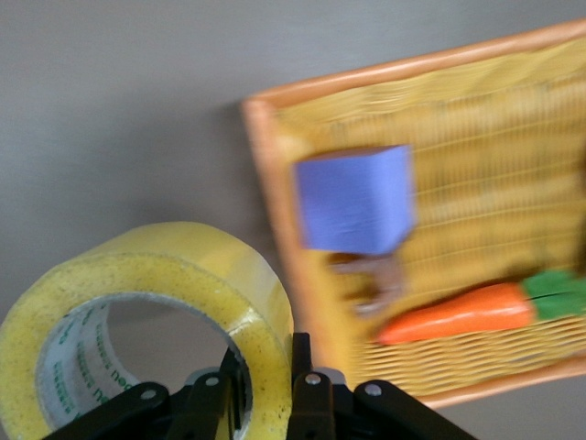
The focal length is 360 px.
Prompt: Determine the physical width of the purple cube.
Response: 85mm

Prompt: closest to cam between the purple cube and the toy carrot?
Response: the purple cube

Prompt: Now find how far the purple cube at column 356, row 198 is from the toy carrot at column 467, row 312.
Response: 190mm

